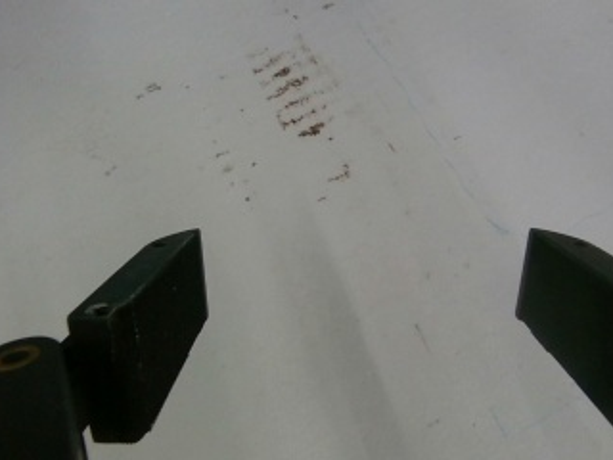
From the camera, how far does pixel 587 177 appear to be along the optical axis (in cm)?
23.0

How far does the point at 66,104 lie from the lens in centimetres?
25.8

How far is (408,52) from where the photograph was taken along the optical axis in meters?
0.260

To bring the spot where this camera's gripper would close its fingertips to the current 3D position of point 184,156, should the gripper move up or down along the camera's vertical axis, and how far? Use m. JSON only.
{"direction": "up", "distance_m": 0.049}

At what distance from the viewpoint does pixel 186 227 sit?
0.229 meters

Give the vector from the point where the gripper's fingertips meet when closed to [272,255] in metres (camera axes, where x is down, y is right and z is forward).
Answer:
(0.007, -0.031, 0.110)

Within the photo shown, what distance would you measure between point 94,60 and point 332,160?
166mm

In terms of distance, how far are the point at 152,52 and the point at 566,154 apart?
260mm

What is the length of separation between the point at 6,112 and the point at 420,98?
251 millimetres

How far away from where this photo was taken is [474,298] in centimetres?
21.1

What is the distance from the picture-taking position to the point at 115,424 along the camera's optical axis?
0.233ft

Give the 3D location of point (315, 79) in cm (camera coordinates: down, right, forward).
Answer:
(-9.3, 0.6, 25.6)

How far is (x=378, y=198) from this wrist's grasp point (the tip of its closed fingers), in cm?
12.4

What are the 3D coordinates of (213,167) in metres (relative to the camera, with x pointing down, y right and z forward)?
(-0.036, -0.053, 0.240)

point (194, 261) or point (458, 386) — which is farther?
point (458, 386)

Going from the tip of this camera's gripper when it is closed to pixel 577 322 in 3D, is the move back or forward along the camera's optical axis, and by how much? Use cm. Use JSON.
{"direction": "back", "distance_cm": 3.2}

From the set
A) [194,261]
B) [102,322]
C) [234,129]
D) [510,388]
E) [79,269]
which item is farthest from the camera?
[234,129]

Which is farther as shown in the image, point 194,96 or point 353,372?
point 194,96

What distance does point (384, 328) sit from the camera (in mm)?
208

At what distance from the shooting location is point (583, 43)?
25.8 cm

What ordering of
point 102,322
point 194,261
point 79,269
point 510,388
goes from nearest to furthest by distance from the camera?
point 102,322 → point 194,261 → point 510,388 → point 79,269

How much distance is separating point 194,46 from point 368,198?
5.89 inches

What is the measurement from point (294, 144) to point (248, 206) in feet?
0.149

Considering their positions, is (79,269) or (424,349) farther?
(79,269)

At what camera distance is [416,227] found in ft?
0.735

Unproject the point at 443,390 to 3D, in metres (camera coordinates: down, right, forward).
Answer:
(0.077, 0.066, 0.198)
